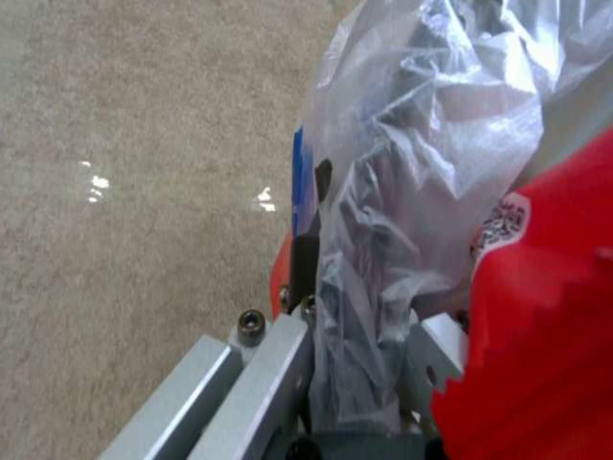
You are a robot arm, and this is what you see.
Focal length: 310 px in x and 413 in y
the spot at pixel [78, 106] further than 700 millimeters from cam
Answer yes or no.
no
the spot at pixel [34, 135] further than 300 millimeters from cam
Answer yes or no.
yes
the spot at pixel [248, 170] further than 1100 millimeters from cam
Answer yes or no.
no
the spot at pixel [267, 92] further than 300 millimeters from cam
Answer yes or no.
yes
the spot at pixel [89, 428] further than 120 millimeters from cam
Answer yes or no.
yes
